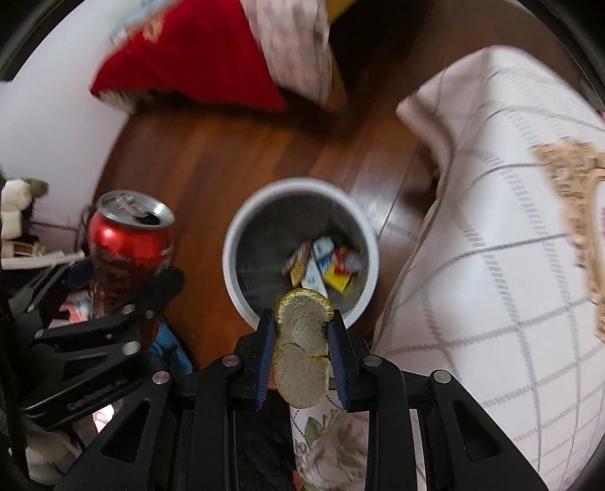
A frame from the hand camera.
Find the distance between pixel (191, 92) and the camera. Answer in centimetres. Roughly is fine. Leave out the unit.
64
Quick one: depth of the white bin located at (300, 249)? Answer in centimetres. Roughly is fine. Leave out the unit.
52
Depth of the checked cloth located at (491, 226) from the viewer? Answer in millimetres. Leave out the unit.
113
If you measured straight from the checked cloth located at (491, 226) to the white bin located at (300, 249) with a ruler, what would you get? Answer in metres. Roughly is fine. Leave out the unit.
0.42
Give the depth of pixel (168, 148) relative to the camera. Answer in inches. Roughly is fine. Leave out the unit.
34
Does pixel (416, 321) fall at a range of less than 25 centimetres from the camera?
Yes.
